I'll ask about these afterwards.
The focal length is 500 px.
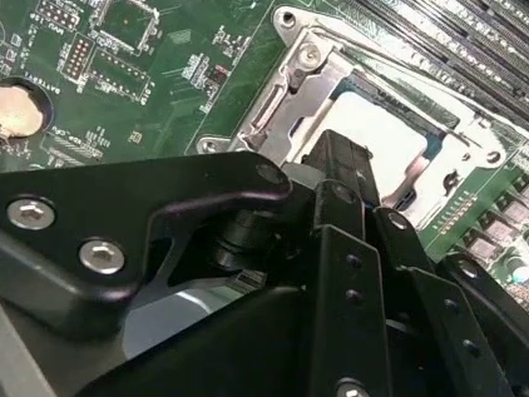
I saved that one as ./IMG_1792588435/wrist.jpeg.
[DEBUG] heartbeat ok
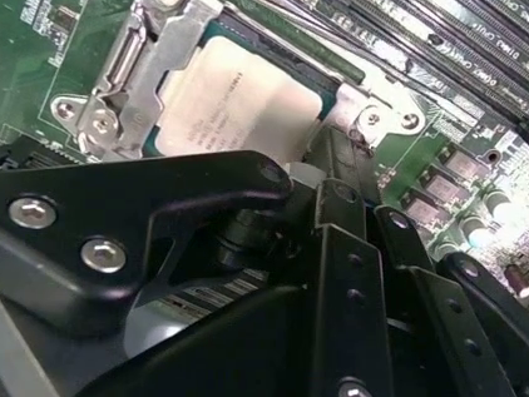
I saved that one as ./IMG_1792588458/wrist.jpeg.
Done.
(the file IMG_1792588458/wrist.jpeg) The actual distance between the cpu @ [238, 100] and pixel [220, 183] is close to 2 inches.
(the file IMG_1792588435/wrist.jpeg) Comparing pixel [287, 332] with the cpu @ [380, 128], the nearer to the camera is pixel [287, 332].
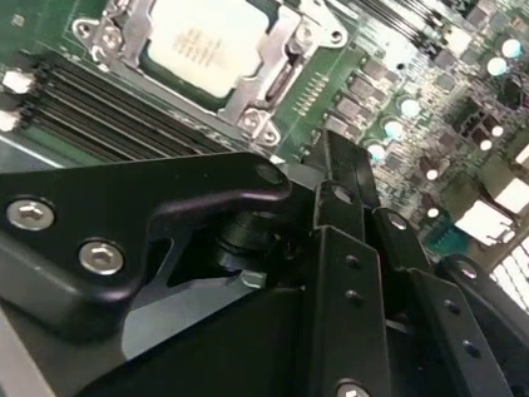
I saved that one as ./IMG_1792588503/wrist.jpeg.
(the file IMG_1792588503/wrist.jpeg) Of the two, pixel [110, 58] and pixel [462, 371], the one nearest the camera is pixel [462, 371].
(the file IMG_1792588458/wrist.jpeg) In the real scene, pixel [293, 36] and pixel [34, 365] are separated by 4 inches, point to point.
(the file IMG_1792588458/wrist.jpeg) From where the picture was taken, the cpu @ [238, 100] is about 6 inches away.
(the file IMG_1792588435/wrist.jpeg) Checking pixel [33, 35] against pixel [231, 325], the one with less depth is pixel [231, 325].
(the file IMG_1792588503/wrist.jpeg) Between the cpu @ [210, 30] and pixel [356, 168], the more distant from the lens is the cpu @ [210, 30].
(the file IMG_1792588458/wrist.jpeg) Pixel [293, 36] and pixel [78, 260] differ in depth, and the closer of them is pixel [78, 260].
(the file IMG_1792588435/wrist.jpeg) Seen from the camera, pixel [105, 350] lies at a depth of 3 inches.
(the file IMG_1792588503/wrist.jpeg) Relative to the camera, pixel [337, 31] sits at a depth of 8 inches.
